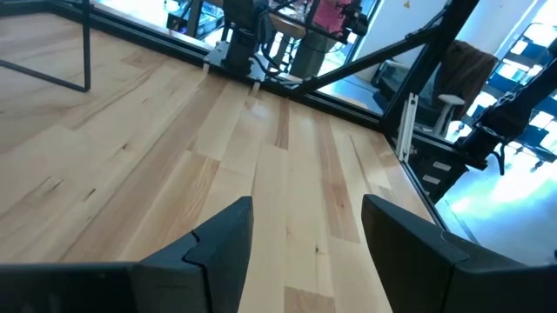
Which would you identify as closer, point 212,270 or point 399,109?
point 212,270

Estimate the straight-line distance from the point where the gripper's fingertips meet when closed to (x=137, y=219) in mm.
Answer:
186

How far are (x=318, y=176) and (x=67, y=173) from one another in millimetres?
285

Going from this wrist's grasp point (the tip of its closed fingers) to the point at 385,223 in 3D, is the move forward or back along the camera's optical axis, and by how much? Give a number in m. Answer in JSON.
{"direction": "back", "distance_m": 0.024}

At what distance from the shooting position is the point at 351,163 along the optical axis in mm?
466

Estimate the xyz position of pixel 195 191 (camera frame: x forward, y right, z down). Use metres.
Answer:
(0.287, -0.088, 0.033)

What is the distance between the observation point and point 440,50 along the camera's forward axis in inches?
21.43

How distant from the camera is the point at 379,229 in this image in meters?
0.089

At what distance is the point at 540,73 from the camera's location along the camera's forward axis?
55.8 cm

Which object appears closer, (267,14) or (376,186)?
(376,186)

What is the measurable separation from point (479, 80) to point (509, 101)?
1766mm

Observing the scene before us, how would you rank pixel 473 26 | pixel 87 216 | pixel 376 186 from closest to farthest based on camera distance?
pixel 87 216 → pixel 376 186 → pixel 473 26

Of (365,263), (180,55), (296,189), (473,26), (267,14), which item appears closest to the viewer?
(365,263)

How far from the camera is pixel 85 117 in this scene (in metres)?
0.319

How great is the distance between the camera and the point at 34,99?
313 millimetres

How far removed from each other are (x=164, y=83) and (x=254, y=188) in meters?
0.262

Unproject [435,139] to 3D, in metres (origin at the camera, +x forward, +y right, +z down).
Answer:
(0.684, 0.376, -0.048)

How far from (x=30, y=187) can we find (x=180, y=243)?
238 millimetres

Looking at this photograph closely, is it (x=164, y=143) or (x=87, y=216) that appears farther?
(x=164, y=143)

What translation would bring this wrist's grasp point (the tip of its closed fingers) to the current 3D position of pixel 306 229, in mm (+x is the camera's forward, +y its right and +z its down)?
(193, 17, 56)

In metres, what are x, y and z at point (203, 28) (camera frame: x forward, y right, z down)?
(1.931, -0.539, -0.903)

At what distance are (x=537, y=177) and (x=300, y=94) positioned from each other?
4.845 metres

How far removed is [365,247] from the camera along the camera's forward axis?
1.024 feet

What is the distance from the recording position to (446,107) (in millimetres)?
2107

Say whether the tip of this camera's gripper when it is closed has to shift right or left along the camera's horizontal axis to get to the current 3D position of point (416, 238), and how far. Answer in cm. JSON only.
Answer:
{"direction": "right", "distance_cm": 2.3}

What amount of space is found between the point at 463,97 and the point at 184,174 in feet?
7.674

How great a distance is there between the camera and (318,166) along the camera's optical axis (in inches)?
16.52
